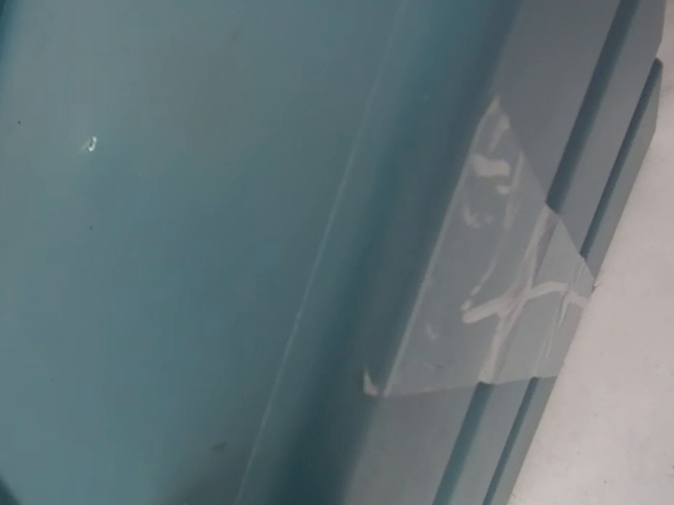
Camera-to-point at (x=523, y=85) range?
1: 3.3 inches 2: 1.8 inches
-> 1
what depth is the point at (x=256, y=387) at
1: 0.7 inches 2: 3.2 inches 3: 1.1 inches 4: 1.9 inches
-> 2
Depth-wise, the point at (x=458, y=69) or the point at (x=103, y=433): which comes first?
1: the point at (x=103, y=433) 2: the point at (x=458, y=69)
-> 2
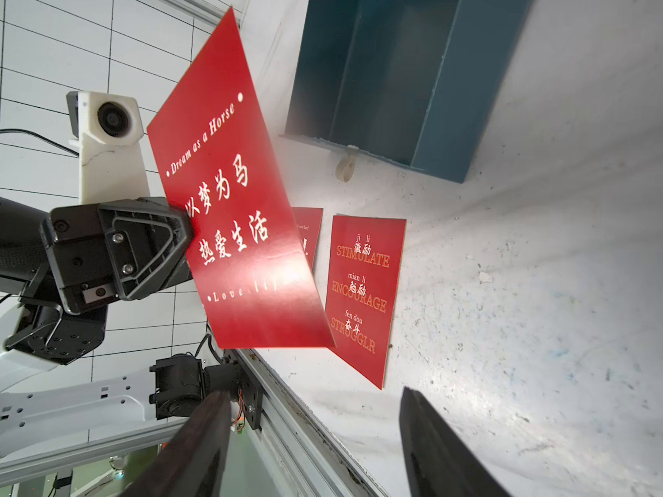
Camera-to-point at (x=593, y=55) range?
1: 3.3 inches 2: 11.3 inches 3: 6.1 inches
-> 3
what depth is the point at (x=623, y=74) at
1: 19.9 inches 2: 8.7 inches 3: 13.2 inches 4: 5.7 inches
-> 4
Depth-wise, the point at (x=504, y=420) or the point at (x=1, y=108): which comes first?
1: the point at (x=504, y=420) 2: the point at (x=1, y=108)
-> 1
